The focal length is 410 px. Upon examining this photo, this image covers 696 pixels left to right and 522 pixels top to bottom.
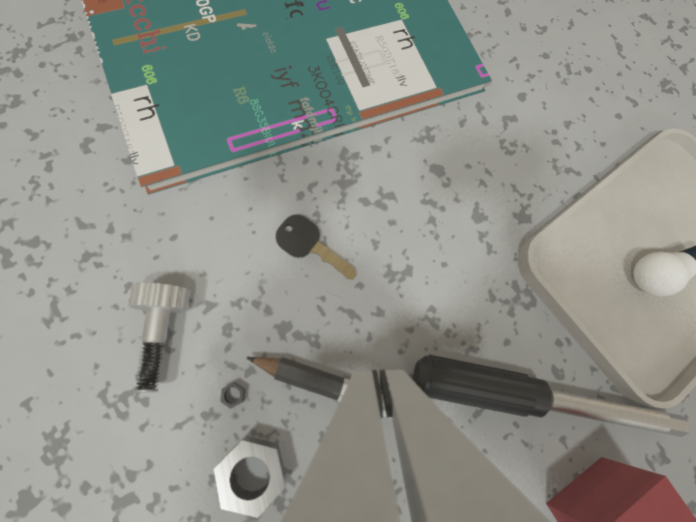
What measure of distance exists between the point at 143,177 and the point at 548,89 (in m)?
0.236

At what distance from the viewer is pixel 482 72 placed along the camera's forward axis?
0.233 m

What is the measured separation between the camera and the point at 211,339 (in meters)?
0.189

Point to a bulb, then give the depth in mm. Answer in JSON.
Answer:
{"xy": [665, 272], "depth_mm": 197}

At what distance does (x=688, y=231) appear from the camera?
228 mm

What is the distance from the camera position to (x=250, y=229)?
205 mm

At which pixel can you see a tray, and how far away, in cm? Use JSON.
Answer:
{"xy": [604, 262], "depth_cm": 21.8}

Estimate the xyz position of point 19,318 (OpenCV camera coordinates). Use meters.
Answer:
(-0.148, 0.026, 0.183)

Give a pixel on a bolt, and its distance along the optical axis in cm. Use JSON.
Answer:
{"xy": [155, 325], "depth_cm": 17.3}

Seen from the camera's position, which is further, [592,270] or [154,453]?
[592,270]

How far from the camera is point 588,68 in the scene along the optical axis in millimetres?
255

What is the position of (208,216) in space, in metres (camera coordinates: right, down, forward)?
(-0.070, -0.023, 0.205)

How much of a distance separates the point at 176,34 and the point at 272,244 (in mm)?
127

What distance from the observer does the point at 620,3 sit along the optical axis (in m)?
0.272

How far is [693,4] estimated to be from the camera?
27.9 cm

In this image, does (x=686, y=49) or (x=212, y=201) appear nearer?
(x=212, y=201)

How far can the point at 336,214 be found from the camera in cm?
21.2

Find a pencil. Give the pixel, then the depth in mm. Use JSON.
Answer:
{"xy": [304, 377], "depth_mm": 180}

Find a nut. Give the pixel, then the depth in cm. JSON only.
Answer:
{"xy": [224, 398], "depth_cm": 17.9}

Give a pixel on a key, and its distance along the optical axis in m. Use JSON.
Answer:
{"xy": [308, 243], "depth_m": 0.203}

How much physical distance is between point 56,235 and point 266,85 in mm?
128

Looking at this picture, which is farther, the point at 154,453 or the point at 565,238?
the point at 565,238

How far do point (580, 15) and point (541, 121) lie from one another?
0.294 ft
